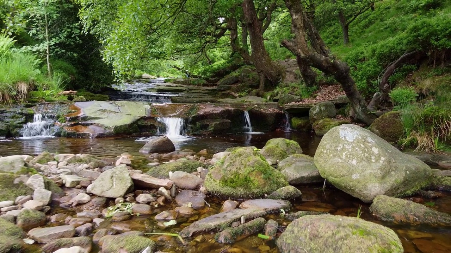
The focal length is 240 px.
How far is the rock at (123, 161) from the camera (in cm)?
471.1
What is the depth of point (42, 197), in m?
2.881
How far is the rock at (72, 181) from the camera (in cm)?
338.3
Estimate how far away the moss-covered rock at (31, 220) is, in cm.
244.9
